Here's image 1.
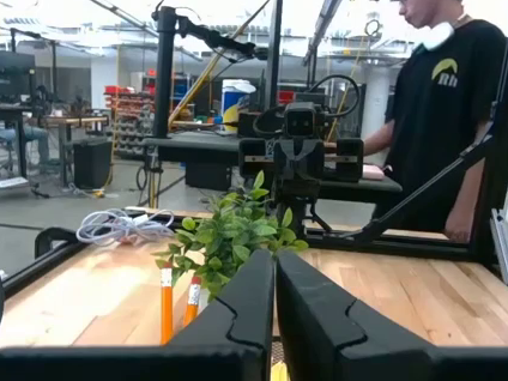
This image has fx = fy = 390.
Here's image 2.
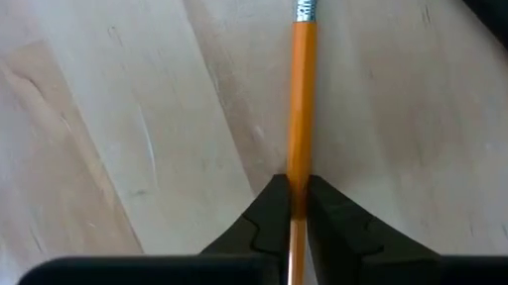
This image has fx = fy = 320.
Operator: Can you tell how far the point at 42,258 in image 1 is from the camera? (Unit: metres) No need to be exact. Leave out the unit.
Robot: 0.62
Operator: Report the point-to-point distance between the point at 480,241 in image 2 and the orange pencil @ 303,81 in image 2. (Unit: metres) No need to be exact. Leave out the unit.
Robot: 0.10
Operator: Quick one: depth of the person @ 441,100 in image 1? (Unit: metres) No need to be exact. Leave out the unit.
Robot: 0.96
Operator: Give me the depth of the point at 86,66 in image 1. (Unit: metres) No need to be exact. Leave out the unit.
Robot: 4.65
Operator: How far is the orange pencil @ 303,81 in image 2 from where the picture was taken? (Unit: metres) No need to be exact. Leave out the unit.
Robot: 0.10
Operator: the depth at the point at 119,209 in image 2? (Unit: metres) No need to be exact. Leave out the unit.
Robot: 0.11
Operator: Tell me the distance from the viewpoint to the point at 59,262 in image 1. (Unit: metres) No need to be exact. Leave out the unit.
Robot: 0.63
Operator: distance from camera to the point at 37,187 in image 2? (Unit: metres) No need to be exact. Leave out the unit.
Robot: 0.11
